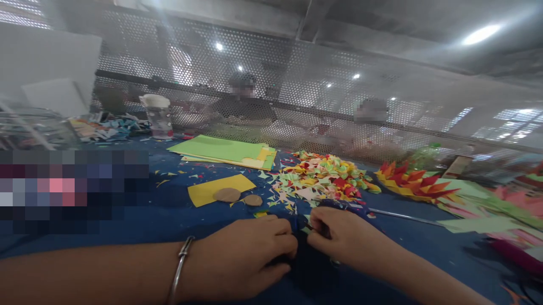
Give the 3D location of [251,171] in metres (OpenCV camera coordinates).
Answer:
(-0.058, 0.077, 0.414)

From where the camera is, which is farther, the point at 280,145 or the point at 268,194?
the point at 280,145

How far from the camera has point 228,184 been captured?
331 millimetres

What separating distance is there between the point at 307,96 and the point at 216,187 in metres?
1.453

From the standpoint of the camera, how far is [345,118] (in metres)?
1.434

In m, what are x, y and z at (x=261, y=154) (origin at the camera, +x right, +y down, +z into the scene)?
(-0.033, 0.010, 0.534)

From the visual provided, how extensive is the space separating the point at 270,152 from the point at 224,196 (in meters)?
0.327

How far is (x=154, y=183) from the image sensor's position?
0.300 metres

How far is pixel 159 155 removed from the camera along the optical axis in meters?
0.407

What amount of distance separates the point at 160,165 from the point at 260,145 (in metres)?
0.372

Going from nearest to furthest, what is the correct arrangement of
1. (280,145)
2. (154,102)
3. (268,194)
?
(268,194) → (154,102) → (280,145)

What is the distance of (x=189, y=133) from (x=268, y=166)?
18.18 inches

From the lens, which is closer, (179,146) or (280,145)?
(179,146)

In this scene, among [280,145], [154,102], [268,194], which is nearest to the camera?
[268,194]

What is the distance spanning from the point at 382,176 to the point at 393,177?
94 millimetres

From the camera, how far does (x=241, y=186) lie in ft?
1.093

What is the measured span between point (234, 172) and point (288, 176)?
0.525ft

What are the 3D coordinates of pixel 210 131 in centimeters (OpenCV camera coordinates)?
(-30.5, -14.2, 67.7)

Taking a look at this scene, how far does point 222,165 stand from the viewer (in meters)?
0.418

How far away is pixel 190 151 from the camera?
17.91 inches

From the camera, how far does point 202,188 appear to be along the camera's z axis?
308 mm

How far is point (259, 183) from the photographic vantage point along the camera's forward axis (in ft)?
1.189

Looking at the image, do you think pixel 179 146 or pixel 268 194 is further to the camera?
pixel 179 146
